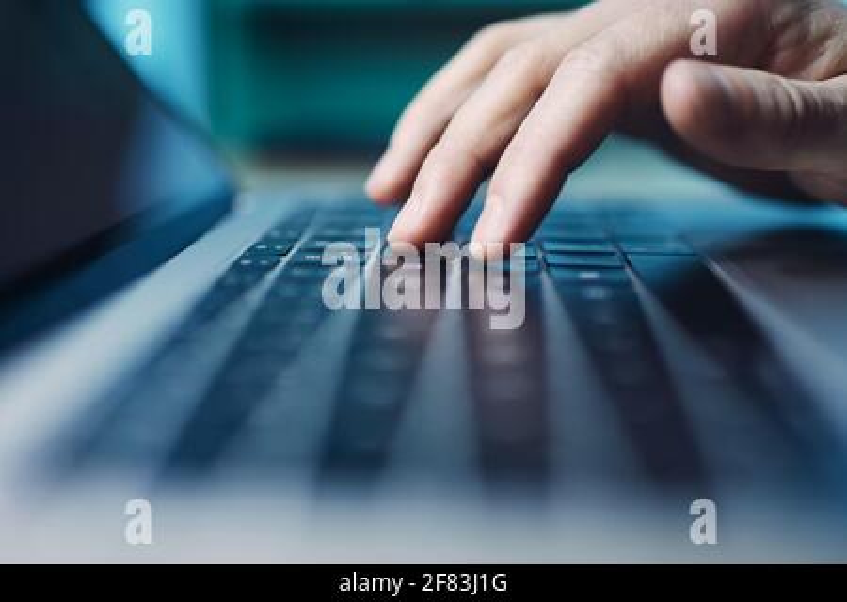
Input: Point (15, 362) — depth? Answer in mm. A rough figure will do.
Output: Looks like 237 mm.
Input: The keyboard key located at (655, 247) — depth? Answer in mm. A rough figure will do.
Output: Looks like 310 mm.
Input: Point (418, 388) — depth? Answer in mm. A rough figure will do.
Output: Looks like 225 mm.
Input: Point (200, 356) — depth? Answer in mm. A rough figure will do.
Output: Looks like 237 mm.
